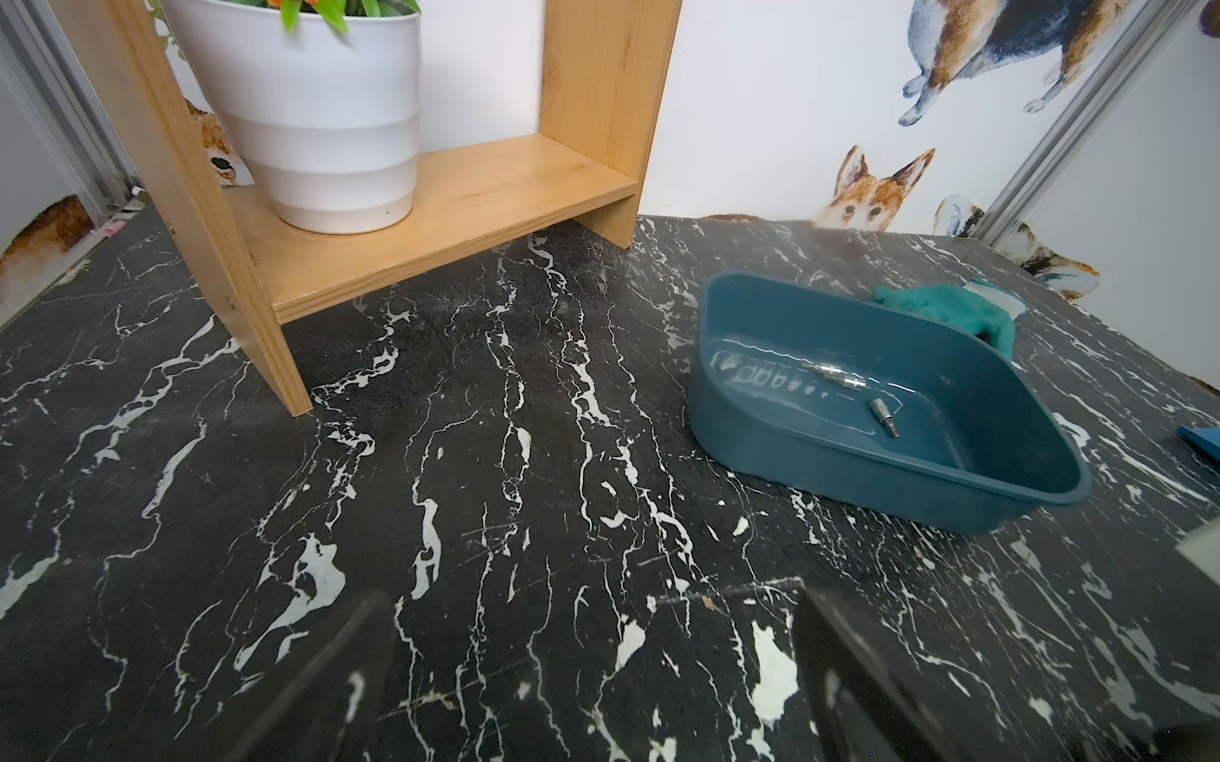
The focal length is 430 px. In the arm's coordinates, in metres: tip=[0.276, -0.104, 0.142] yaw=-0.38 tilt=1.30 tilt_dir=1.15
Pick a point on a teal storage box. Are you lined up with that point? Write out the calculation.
Teal storage box: pixel (980, 458)
Going straight down, the gripper lands at: (547, 735)
Error right in the picture ≈ 0.315 m
Error up in the picture ≈ 0.160 m
Picture right, in the arm's axes = (cos(yaw), sin(yaw)) = (cos(-0.38), sin(-0.38)) = (0.929, -0.371)
Picture up, in the arm's axes = (-sin(yaw), cos(yaw)) = (0.371, 0.929)
Move = error right · picture right + error up · picture up = 0.315 · (0.929, -0.371) + 0.160 · (0.371, 0.929) = (0.352, 0.032) m
Target = tip + move = (0.276, -0.104) + (0.352, 0.032) = (0.628, -0.072) m
Distance to move = √(0.352² + 0.032²) = 0.353 m
Lined up (within 0.02 m)? 0.353 ≥ 0.02, so no
